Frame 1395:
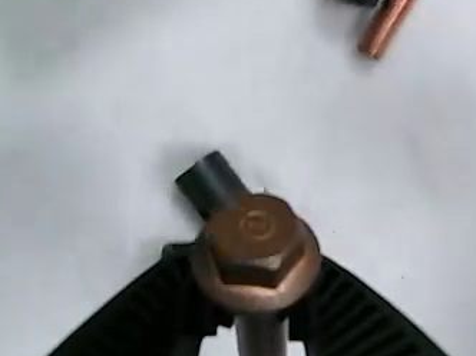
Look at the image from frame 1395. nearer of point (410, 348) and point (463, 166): point (410, 348)
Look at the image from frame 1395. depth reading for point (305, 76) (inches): 8.3
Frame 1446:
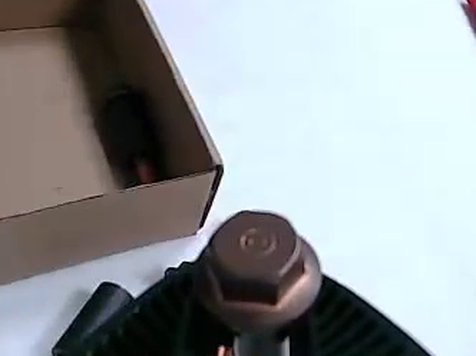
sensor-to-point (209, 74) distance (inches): 15.1
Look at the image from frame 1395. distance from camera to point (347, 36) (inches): 8.2
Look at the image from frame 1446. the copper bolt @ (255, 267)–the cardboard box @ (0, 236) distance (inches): 6.6
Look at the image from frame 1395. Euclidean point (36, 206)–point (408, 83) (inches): 5.2
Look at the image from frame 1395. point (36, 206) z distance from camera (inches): 8.9
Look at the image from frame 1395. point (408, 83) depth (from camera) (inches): 8.2
